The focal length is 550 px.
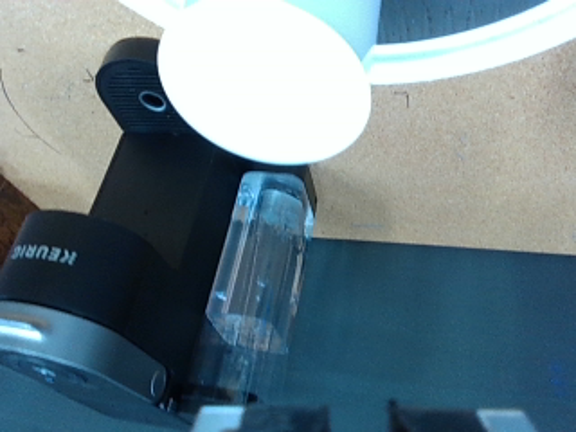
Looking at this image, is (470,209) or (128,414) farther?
(470,209)

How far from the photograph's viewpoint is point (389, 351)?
2.400ft

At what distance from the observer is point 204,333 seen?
572 millimetres

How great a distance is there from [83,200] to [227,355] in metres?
0.447

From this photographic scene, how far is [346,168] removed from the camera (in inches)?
26.13

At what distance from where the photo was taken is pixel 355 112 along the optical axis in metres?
0.184

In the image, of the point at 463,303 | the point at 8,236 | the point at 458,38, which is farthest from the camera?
the point at 8,236

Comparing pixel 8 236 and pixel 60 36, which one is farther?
pixel 8 236

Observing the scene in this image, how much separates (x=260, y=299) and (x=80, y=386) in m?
0.192

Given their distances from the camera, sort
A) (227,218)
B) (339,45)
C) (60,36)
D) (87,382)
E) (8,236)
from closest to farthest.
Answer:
(339,45) → (87,382) → (60,36) → (227,218) → (8,236)

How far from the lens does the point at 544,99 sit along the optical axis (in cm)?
51.3

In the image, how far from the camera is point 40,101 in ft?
2.175

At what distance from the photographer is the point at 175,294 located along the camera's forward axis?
0.520m

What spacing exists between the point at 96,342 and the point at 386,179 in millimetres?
387

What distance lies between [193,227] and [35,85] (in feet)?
0.883

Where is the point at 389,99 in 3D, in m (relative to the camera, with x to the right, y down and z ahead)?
(0.092, -0.115, 0.549)

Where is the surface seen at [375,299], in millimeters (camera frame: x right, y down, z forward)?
(109, 119, 770)

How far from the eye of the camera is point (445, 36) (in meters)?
0.251

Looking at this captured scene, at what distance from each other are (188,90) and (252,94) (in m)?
0.023

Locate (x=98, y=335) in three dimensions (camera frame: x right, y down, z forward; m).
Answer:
(-0.150, 0.091, 0.417)

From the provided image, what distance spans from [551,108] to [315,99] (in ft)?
1.355

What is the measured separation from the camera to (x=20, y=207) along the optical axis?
0.884 metres
